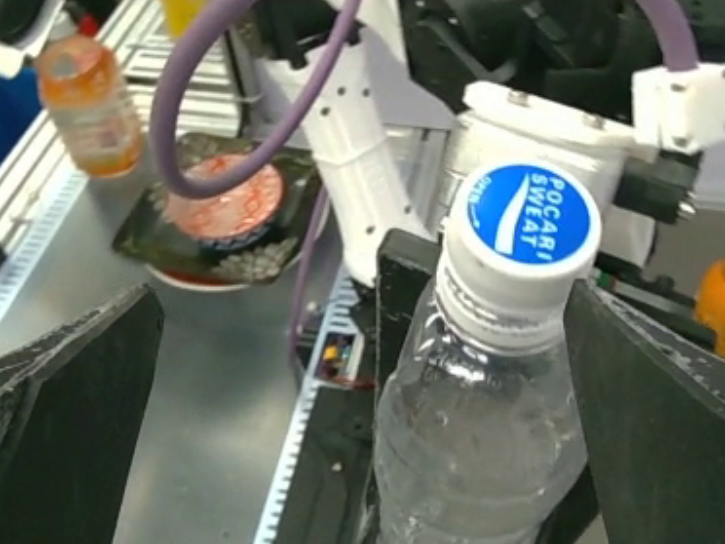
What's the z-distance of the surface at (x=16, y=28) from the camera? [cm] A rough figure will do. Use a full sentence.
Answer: The camera sees the surface at (x=16, y=28) at a depth of 56 centimeters.
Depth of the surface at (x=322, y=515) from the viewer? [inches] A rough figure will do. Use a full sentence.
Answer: The z-distance from the camera to the surface at (x=322, y=515) is 26 inches.
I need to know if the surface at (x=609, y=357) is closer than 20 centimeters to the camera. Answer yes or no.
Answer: yes
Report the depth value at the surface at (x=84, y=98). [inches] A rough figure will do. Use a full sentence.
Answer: The estimated depth of the surface at (x=84, y=98) from the camera is 32 inches.
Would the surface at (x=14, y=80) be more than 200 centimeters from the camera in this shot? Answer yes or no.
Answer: no
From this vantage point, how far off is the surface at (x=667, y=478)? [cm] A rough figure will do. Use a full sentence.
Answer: In camera coordinates, the surface at (x=667, y=478) has a depth of 10 centimeters.
